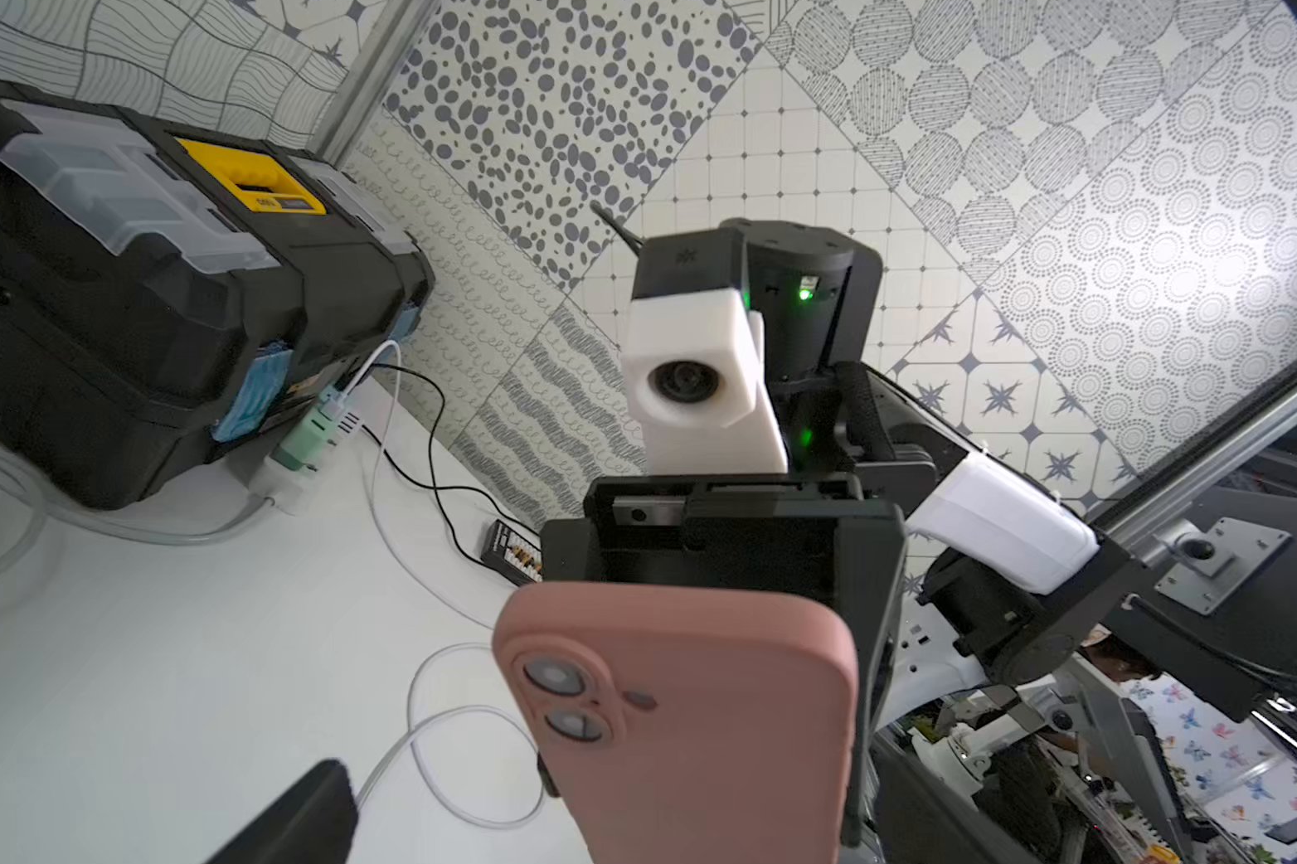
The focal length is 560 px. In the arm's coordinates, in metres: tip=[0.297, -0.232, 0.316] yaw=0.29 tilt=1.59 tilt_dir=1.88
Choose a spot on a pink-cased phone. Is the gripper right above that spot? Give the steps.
Pink-cased phone: pixel (685, 694)
Spot straight below the gripper: below the picture
Error right in the picture ~ 0.010 m
Error up in the picture ~ 0.018 m
Picture right, in the arm's axes = (cos(yaw), sin(yaw)) = (cos(0.29), sin(0.29)) = (0.958, 0.286)
Picture up, in the arm's axes = (-sin(yaw), cos(yaw)) = (-0.286, 0.958)
Move = error right * picture right + error up * picture up = 0.010 * (0.958, 0.286) + 0.018 * (-0.286, 0.958) = (0.004, 0.020) m
Target = tip + move = (0.297, -0.232) + (0.004, 0.020) = (0.301, -0.212) m
Length of the move = sqrt(0.004**2 + 0.020**2) = 0.02040 m
Lined up (within 0.02 m)? 0.02040 >= 0.02, so no
